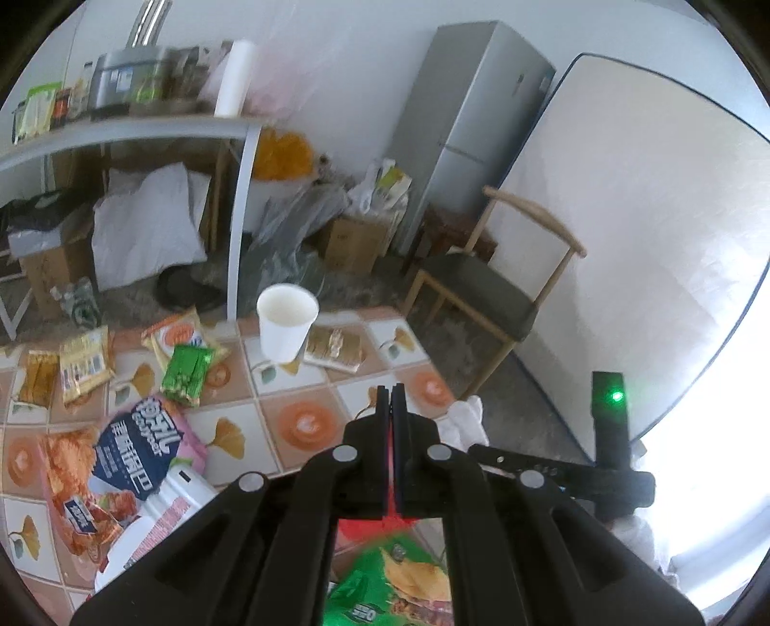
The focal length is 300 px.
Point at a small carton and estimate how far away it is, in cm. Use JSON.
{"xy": [335, 347], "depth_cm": 39.3}
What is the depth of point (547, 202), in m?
1.291
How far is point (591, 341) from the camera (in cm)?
110.2
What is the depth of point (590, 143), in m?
1.038
